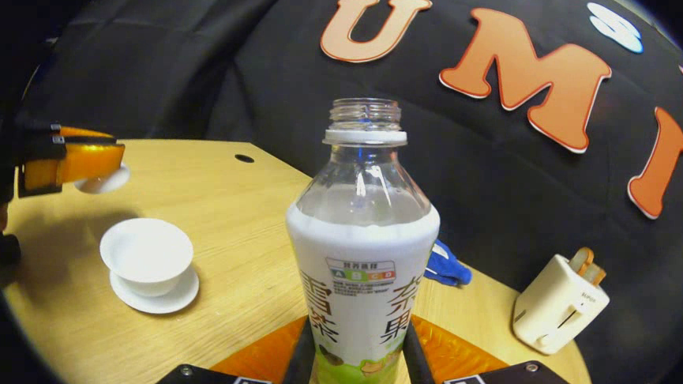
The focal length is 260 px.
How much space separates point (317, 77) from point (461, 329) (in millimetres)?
695

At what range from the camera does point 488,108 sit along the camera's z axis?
420 millimetres

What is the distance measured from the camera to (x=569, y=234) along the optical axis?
1.142 feet

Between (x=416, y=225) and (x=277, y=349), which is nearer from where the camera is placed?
(x=416, y=225)

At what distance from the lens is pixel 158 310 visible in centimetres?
14.7

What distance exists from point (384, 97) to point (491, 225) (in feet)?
1.29

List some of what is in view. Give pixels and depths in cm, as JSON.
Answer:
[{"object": "worktop", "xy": [227, 233], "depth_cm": 31.4}]

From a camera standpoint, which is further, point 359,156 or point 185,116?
point 185,116

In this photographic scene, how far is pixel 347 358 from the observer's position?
0.295ft

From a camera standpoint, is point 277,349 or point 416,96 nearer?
point 277,349

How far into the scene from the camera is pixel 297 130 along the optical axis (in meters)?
0.67

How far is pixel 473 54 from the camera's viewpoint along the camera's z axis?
1.345 ft

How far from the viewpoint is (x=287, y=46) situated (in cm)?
63.6

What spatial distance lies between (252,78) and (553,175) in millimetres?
869

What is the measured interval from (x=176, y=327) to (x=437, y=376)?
7.98 inches

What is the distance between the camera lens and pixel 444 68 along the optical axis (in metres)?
0.45

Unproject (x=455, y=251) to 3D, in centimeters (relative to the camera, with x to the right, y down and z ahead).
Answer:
(25.0, 14.7, 50.6)

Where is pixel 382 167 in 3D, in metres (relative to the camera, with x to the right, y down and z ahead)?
(0.013, -0.009, 0.080)
